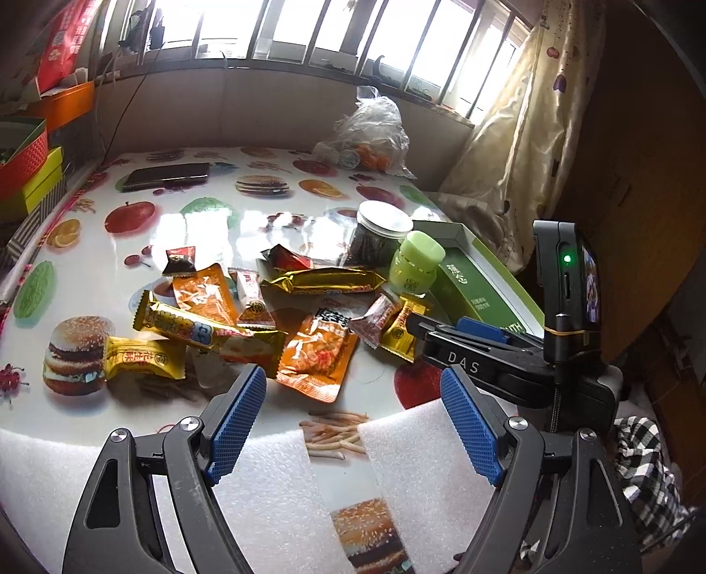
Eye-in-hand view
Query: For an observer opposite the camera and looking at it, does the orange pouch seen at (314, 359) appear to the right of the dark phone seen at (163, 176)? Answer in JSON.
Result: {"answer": "no"}
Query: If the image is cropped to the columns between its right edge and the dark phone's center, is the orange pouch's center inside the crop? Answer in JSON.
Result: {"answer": "yes"}
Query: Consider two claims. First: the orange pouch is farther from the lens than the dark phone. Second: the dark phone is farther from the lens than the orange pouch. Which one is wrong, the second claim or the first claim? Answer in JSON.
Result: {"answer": "the first claim"}
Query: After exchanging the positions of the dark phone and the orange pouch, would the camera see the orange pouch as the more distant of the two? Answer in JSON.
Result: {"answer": "yes"}
